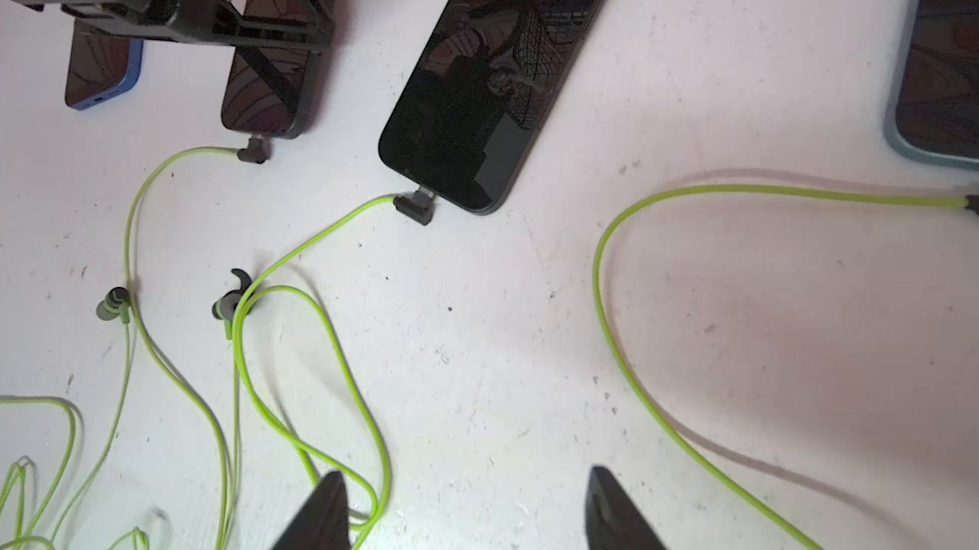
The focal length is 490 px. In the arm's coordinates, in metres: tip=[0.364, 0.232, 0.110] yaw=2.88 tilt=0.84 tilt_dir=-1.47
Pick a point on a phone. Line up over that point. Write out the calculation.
Phone: pixel (476, 99)
Spot straight below the gripper: (569, 444)
Error right in the picture ≈ -0.032 m
Error up in the picture ≈ 0.136 m
Picture right, in the arm's axes = (cos(yaw), sin(yaw)) = (cos(2.88), sin(2.88)) = (-0.966, 0.259)
Picture up, in the arm's axes = (-sin(yaw), cos(yaw)) = (-0.259, -0.966)
Move = error right × picture right + error up × picture up = -0.032 × (-0.966, 0.259) + 0.136 × (-0.259, -0.966) = (-0.004, -0.140) m
Goal = tip + move = (0.364, 0.232) + (-0.004, -0.140) = (0.360, 0.092) m
Distance to move = √((-0.004)² + (-0.140)²) = 0.140 m
Lined up to begin with (within 0.02 m)? 0.140 ≥ 0.02, so no
